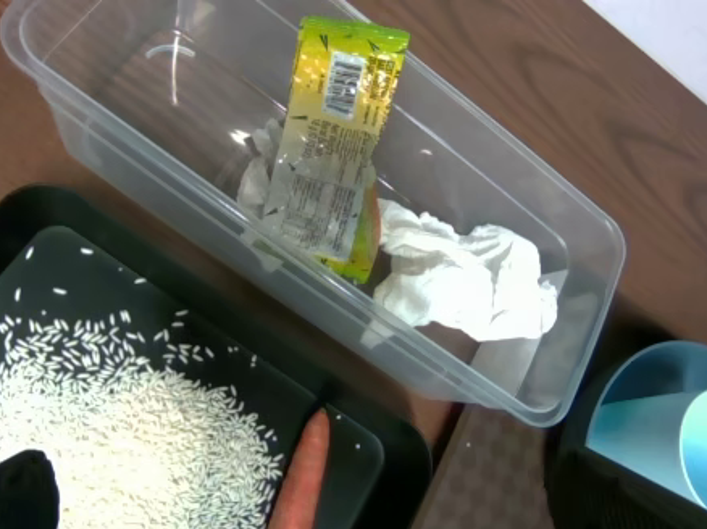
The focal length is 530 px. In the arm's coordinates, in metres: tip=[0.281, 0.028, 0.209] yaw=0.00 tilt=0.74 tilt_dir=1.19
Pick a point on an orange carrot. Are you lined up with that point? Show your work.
Orange carrot: pixel (292, 500)
Where the gripper would land if lowered straight down: (173, 428)
Gap right in the picture ≈ 0.065 m
Gap up in the picture ≈ -0.039 m
Picture right, in the arm's axes = (cos(yaw), sin(yaw)) = (cos(0.00), sin(0.00)) = (1.000, 0.000)
Picture up, in the arm's axes = (-sin(yaw), cos(yaw)) = (0.000, 1.000)
Move = gap right × picture right + gap up × picture up = 0.065 × (1.000, 0.000) + (-0.039) × (0.000, 1.000) = (0.065, -0.039) m
Goal = tip + move = (0.281, 0.028) + (0.065, -0.039) = (0.346, -0.011) m
Length of the move = √(0.065² + (-0.039)²) = 0.076 m
Lined up (within 0.02 m)? 0.076 ≥ 0.02, so no
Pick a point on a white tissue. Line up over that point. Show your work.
White tissue: pixel (462, 283)
Where the gripper would land if lowered straight down: (173, 428)
Gap right in the picture ≈ 0.154 m
Gap up in the picture ≈ 0.084 m
Picture right, in the arm's axes = (cos(yaw), sin(yaw)) = (cos(0.00), sin(0.00)) = (1.000, 0.000)
Picture up, in the arm's axes = (-sin(yaw), cos(yaw)) = (0.000, 1.000)
Move = gap right × picture right + gap up × picture up = 0.154 × (1.000, 0.000) + 0.084 × (0.000, 1.000) = (0.154, 0.084) m
Goal = tip + move = (0.281, 0.028) + (0.154, 0.084) = (0.435, 0.112) m
Length of the move = √(0.154² + 0.084²) = 0.175 m
Lined up before moving (within 0.02 m)? 0.175 ≥ 0.02, so no
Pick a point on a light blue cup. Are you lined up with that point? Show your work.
Light blue cup: pixel (641, 441)
Where the gripper would land if lowered straight down: (173, 428)
Gap right in the picture ≈ 0.273 m
Gap up in the picture ≈ -0.007 m
Picture right, in the arm's axes = (cos(yaw), sin(yaw)) = (cos(0.00), sin(0.00)) = (1.000, 0.000)
Picture up, in the arm's axes = (-sin(yaw), cos(yaw)) = (0.000, 1.000)
Move = gap right × picture right + gap up × picture up = 0.273 × (1.000, 0.000) + (-0.007) × (0.000, 1.000) = (0.273, -0.007) m
Goal = tip + move = (0.281, 0.028) + (0.273, -0.007) = (0.554, 0.021) m
Length of the move = √(0.273² + (-0.007)²) = 0.273 m
Lined up (within 0.02 m)? 0.273 ≥ 0.02, so no
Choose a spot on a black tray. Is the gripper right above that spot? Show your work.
Black tray: pixel (46, 220)
Where the gripper would land if lowered straight down: (173, 428)
Gap right in the picture ≈ -0.076 m
Gap up in the picture ≈ 0.111 m
Picture right, in the arm's axes = (cos(yaw), sin(yaw)) = (cos(0.00), sin(0.00)) = (1.000, 0.000)
Picture up, in the arm's axes = (-sin(yaw), cos(yaw)) = (0.000, 1.000)
Move = gap right × picture right + gap up × picture up = -0.076 × (1.000, 0.000) + 0.111 × (0.000, 1.000) = (-0.076, 0.111) m
Goal = tip + move = (0.281, 0.028) + (-0.076, 0.111) = (0.205, 0.139) m
Length of the move = √((-0.076)² + 0.111²) = 0.135 m
Lined up (within 0.02 m)? 0.135 ≥ 0.02, so no
